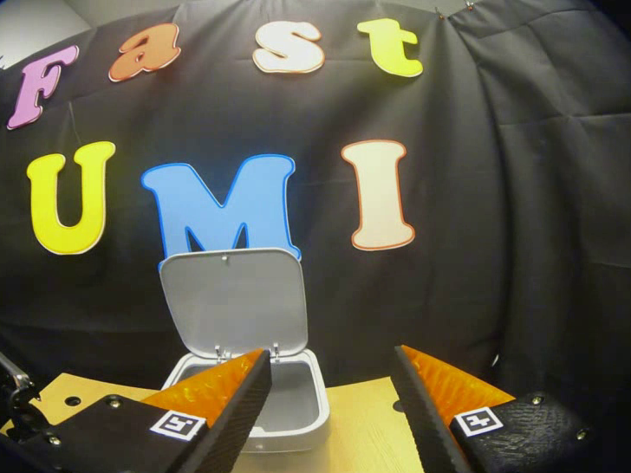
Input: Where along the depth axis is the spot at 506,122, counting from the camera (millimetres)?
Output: Approximately 622 mm.
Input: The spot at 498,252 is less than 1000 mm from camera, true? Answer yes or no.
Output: Yes.
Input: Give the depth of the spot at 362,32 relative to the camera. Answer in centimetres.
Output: Approximately 60.5 cm.
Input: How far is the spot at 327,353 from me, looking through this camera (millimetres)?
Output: Approximately 671 mm.
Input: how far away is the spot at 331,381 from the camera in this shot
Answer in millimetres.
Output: Approximately 680 mm.
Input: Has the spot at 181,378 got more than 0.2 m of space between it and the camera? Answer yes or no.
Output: Yes.
